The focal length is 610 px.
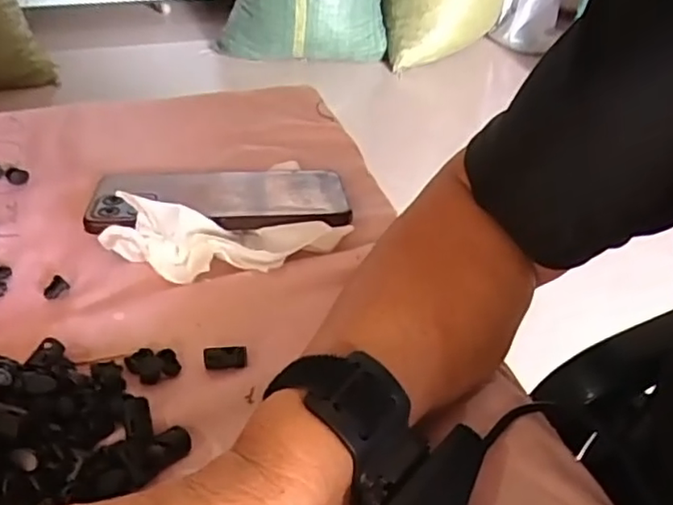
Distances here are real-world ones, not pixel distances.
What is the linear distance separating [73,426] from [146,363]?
1.87 inches

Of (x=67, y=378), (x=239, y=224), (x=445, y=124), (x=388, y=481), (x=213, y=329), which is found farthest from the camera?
(x=445, y=124)

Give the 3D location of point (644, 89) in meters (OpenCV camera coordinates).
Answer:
(0.140, -0.073, 0.283)

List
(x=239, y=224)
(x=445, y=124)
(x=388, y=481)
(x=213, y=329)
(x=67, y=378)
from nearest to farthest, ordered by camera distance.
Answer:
(x=388, y=481) < (x=67, y=378) < (x=213, y=329) < (x=239, y=224) < (x=445, y=124)

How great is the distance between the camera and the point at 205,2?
1.868 m

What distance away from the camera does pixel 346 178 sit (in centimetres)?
45.2

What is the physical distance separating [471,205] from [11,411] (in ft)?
0.776

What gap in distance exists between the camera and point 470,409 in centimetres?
31.2

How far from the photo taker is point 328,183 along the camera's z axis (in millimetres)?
438

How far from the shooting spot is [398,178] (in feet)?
5.630

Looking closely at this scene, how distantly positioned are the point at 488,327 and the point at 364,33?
1.489 m

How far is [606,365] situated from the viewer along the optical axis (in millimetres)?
362

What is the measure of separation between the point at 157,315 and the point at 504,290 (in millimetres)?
186

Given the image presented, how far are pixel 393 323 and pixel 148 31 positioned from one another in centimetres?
182.5

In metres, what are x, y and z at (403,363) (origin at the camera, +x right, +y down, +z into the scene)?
(0.030, 0.050, 0.270)

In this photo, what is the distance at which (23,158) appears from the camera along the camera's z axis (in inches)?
17.63

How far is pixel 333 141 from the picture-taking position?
0.491 metres

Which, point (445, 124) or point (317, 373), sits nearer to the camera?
point (317, 373)

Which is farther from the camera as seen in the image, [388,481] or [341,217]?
[341,217]

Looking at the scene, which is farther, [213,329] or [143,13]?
[143,13]

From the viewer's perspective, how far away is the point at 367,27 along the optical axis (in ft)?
5.437

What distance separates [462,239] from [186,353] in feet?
0.514

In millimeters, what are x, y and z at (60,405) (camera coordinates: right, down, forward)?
(-126, 70, 277)
